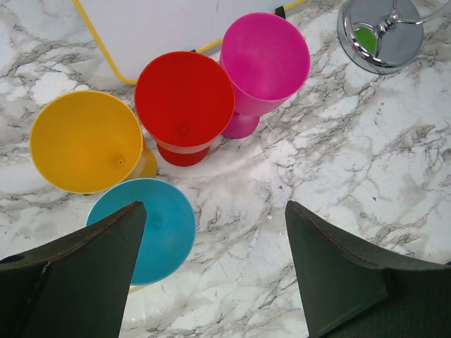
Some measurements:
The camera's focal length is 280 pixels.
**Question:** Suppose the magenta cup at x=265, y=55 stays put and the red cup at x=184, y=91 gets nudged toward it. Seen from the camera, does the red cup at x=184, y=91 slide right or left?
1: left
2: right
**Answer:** 2

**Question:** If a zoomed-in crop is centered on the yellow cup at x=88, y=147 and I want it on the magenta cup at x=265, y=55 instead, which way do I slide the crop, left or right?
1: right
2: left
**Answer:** 1

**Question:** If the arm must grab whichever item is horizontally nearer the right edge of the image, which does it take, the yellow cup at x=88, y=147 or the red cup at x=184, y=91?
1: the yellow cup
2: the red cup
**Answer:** 2

